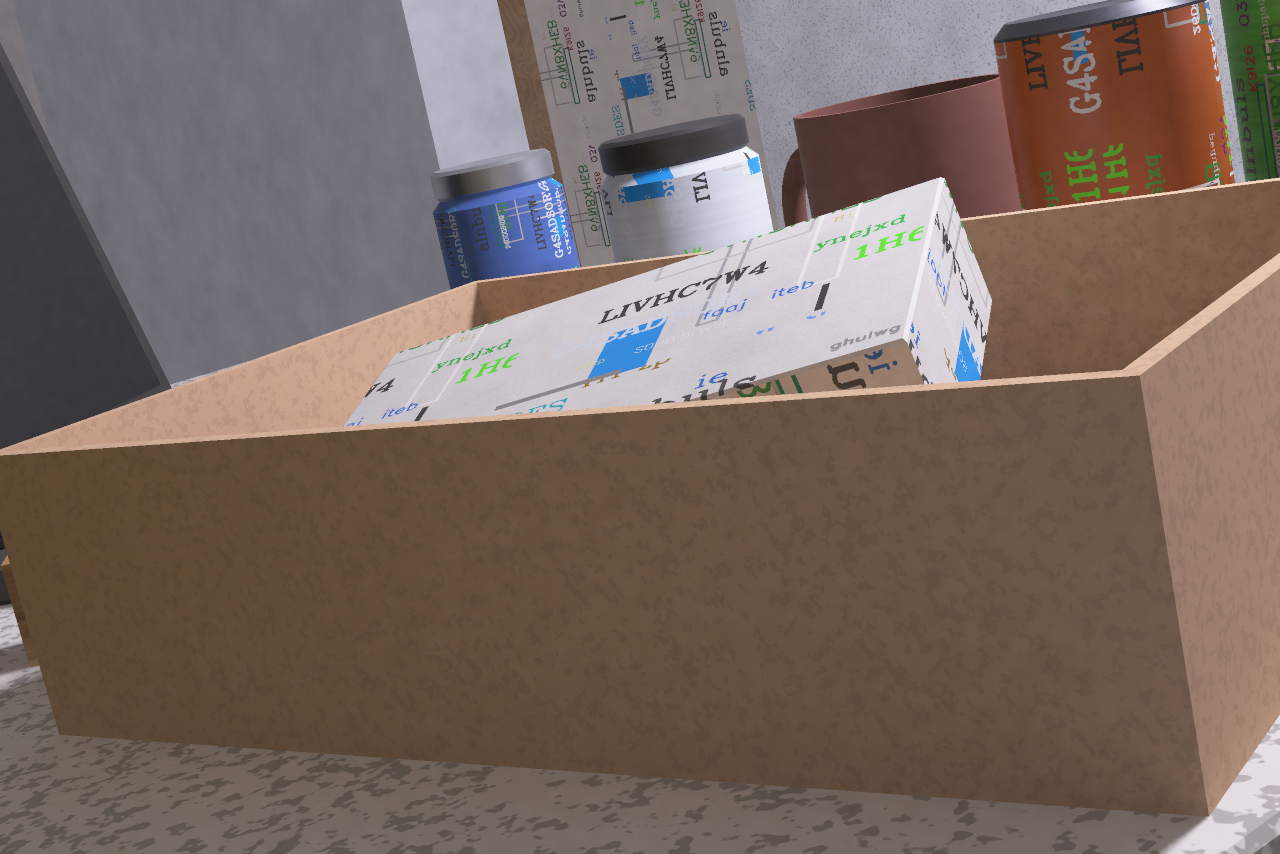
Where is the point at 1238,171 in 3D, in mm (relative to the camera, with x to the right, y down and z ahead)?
(357, -152, 1110)

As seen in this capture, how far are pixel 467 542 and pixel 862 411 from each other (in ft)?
0.324

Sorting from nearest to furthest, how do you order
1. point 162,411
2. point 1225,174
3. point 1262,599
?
point 1262,599, point 162,411, point 1225,174

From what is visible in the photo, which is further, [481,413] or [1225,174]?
[1225,174]

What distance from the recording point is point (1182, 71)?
55.8 centimetres

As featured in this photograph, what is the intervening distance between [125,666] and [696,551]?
178 millimetres

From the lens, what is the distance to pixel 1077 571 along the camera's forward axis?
30.6 cm

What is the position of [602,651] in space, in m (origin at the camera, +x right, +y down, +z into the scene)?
(-0.007, 0.044, 0.369)

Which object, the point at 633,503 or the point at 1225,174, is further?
the point at 1225,174

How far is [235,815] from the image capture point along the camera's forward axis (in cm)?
39.8

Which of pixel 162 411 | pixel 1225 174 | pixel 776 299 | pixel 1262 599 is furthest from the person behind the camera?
pixel 1225 174

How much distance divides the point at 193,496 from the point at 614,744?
0.390ft

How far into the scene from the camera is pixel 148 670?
0.452 meters

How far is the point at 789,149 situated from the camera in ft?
4.598

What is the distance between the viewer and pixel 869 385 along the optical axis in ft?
1.269

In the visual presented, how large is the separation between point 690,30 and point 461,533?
3.951 meters

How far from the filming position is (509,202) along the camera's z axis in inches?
36.76

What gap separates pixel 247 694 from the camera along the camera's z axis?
17.07 inches

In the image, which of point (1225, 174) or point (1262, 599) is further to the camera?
point (1225, 174)

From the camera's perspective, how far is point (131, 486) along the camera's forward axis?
43.6cm

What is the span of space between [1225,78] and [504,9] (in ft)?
9.037

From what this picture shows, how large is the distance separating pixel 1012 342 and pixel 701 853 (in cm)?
22.8

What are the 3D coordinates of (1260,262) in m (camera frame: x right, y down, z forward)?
(0.157, -0.042, 0.472)
